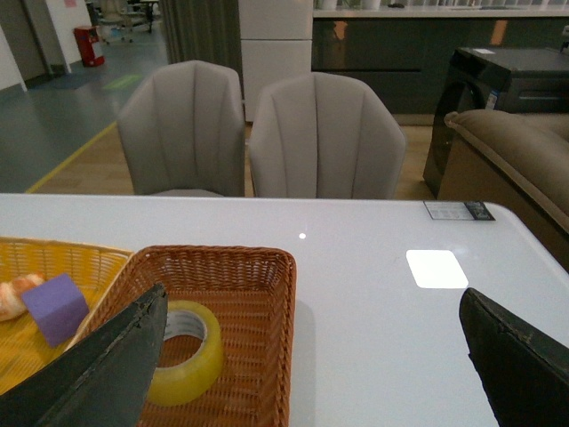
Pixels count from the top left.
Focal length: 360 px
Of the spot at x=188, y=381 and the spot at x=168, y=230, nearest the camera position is the spot at x=188, y=381.
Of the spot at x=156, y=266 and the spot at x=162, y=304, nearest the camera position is the spot at x=162, y=304.
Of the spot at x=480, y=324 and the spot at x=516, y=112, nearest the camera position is the spot at x=480, y=324.
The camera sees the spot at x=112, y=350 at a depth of 7.3 centimetres.
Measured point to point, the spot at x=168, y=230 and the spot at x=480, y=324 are 68.6 centimetres apart.
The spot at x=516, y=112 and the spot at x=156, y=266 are 166.4 centimetres apart.
